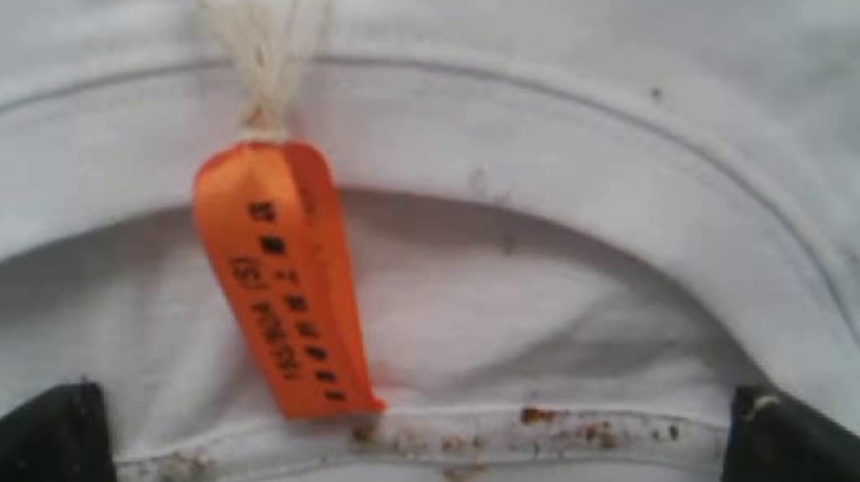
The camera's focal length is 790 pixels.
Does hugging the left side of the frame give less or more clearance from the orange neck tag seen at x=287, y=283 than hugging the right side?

less

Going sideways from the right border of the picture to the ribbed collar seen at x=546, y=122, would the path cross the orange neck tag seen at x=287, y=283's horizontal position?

no

